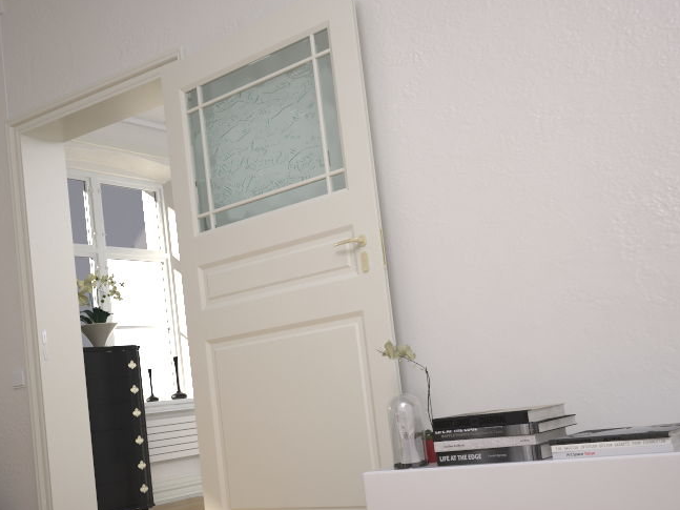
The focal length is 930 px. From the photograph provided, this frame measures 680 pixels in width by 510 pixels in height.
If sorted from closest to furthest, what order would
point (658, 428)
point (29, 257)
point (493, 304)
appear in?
point (658, 428) < point (493, 304) < point (29, 257)

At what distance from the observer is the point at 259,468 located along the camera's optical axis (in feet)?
12.1

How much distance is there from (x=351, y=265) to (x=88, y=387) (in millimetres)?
3539

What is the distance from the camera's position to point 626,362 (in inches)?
116

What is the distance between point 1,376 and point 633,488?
3.51 meters

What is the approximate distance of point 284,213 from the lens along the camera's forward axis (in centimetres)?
364

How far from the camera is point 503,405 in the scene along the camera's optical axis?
3191 mm

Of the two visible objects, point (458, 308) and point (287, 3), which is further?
point (287, 3)

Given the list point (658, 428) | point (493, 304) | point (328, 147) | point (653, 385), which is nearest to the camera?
point (658, 428)

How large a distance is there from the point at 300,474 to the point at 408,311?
759 mm

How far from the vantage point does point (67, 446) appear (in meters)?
4.69

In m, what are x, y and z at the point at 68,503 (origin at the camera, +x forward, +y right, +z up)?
(4.63, -1.36, -1.24)

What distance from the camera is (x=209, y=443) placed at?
388 centimetres

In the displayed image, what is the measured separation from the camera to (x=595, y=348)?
3.02 metres

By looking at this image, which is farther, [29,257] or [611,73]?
[29,257]

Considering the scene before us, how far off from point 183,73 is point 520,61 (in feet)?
5.05

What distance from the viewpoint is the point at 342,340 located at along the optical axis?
11.2ft

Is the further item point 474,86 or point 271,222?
point 271,222

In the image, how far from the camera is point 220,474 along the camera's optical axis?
3833 mm

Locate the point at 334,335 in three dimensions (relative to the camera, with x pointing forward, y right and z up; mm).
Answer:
(3450, -19, -301)

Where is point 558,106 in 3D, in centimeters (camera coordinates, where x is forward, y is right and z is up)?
(315, 73, 50)

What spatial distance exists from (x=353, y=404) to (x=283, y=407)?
36cm

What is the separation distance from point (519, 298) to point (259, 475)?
1.29m
